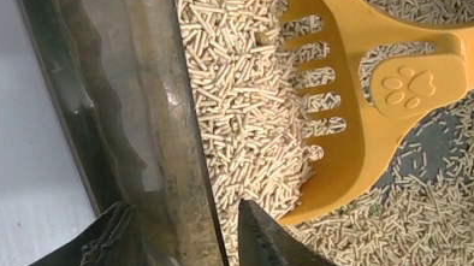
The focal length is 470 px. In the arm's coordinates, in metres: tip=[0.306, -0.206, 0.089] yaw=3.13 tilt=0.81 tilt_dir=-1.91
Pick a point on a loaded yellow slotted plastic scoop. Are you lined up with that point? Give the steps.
Loaded yellow slotted plastic scoop: at (473, 55)
Going straight down, the gripper lands at: (187, 208)
Error right in the image ≈ 0.087 m
Error up in the image ≈ 0.048 m
Image right, in the arm's axes = (cos(yaw), sin(yaw)) = (cos(3.13), sin(3.13)) = (-1.000, 0.012)
Image up, in the arm's axes = (-sin(yaw), cos(yaw)) = (-0.012, -1.000)
Move = error right × image right + error up × image up = 0.087 × (-1.000, 0.012) + 0.048 × (-0.012, -1.000) = (-0.088, -0.047) m
Target = tip + move = (0.306, -0.206) + (-0.088, -0.047) = (0.218, -0.253) m
Distance to move = √((-0.088)² + (-0.047)²) = 0.100 m
Lined up (within 0.02 m)? 0.100 ≥ 0.02, so no
